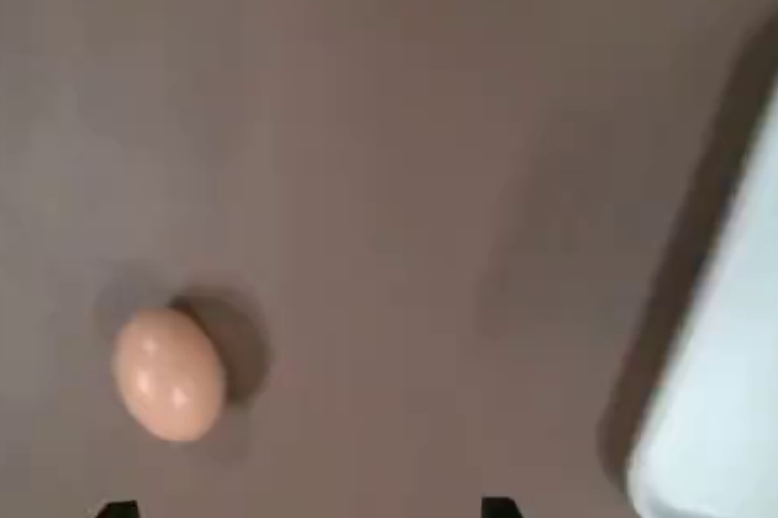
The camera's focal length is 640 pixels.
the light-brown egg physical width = 5.4 cm
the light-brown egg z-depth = 25.8 cm
